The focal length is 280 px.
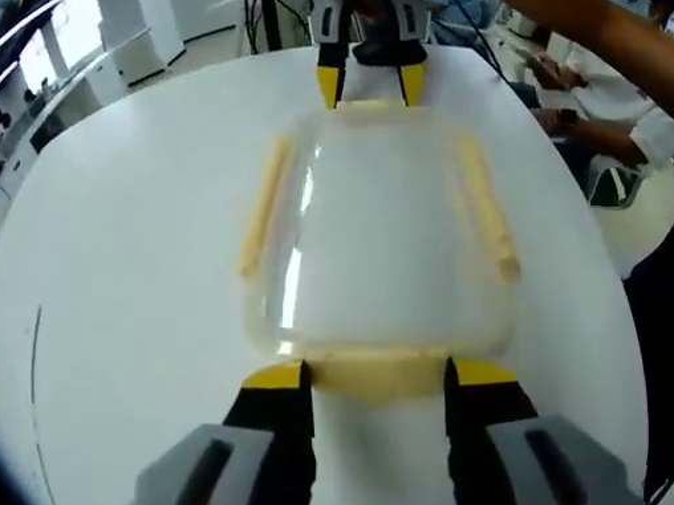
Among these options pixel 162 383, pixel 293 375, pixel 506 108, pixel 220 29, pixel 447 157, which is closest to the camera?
pixel 293 375

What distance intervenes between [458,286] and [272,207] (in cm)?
13.3

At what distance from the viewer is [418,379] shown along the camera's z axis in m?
0.110

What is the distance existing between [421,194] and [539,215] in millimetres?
94

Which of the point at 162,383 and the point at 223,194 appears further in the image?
the point at 223,194

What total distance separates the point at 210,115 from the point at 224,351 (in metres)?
0.264

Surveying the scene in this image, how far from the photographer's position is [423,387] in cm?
11.0

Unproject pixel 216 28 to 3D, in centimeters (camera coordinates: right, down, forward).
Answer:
(-209.1, -344.7, 309.1)

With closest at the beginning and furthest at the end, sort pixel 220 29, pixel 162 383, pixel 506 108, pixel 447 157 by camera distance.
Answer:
pixel 162 383 < pixel 447 157 < pixel 506 108 < pixel 220 29

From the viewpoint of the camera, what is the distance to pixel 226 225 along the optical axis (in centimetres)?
19.2

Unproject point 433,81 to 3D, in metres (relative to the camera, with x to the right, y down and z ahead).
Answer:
(0.108, -0.200, 0.269)

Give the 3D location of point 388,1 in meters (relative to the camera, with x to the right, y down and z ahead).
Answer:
(0.034, -0.206, 0.159)

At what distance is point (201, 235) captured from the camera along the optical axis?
19.2 centimetres

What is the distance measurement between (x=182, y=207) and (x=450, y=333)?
21.8 cm

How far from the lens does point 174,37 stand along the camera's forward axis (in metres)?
2.548

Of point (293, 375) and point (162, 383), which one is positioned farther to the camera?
point (162, 383)

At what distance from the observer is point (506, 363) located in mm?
125

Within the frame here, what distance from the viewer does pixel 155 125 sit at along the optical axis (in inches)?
11.65

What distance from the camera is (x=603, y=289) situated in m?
0.130

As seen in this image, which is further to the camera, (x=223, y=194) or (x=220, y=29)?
(x=220, y=29)

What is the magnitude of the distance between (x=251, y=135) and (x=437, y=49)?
316 millimetres

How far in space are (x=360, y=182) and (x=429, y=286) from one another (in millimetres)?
90

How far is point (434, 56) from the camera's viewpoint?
312 mm
